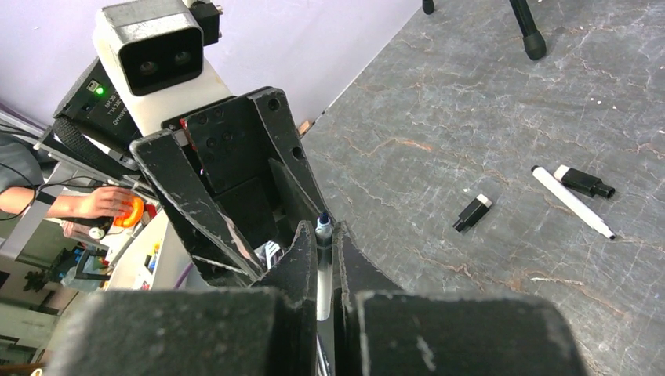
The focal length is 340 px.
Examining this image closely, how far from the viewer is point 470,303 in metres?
0.034

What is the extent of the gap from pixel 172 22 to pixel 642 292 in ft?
1.026

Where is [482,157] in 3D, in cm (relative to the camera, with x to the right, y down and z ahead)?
(15.5, -3.3, 34.5)

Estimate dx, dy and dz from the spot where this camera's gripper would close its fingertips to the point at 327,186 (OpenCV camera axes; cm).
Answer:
(-0.4, -2.0, 37.0)

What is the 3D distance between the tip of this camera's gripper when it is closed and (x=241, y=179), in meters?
0.086

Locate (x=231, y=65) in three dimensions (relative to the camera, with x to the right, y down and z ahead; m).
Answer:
(-0.186, -0.232, 0.634)

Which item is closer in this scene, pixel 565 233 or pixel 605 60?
pixel 565 233

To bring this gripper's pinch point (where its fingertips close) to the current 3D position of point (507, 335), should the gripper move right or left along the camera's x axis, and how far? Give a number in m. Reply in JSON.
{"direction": "right", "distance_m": 0.018}

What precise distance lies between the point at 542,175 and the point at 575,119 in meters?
0.063

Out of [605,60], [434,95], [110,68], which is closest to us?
[110,68]

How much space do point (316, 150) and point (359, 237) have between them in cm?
23.1

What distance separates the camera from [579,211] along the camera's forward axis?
253mm

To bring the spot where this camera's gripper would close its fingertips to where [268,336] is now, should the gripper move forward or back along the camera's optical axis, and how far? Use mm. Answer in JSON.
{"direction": "back", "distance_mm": 115}

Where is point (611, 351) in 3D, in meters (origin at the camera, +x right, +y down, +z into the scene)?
(0.173, 0.100, 0.208)

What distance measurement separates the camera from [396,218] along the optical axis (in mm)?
388

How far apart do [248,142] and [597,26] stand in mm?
353

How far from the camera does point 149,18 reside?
16.1 centimetres

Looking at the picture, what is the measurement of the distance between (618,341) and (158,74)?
12.29 inches

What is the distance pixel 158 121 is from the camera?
191 millimetres

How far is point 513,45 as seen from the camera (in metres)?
0.389

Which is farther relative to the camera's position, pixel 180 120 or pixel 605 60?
pixel 605 60

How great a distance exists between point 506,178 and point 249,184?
0.778ft

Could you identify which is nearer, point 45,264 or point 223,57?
point 223,57

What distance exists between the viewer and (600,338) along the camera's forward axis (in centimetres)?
21.4

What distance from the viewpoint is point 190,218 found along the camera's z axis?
0.174m

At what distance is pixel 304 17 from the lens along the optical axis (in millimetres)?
614

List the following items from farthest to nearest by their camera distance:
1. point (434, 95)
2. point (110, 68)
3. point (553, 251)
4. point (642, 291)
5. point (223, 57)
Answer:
point (223, 57), point (434, 95), point (553, 251), point (642, 291), point (110, 68)
